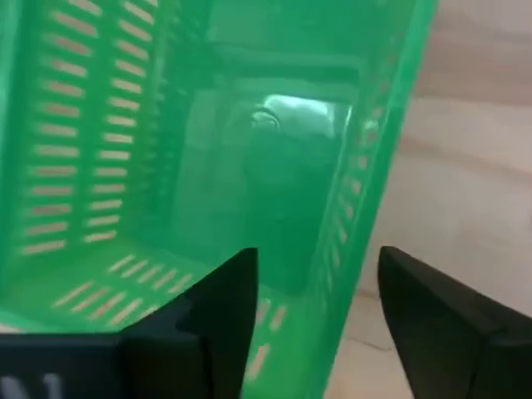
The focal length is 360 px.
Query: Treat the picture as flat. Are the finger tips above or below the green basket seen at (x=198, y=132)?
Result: below
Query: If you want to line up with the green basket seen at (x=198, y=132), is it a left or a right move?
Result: left
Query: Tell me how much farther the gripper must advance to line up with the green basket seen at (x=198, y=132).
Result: 0.065 m
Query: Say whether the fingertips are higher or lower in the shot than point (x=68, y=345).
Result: higher
